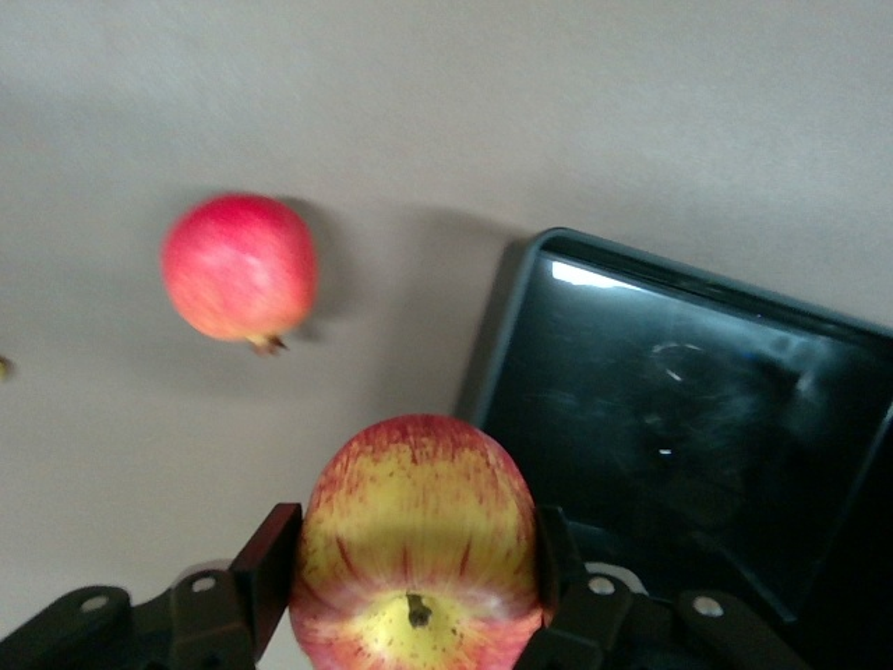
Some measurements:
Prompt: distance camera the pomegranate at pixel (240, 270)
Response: About 25.4 cm

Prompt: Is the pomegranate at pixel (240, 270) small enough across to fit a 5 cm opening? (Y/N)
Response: N

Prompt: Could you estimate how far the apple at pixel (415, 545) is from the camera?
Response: About 12.3 cm

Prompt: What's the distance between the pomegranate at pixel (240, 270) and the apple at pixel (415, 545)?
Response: About 17.9 cm

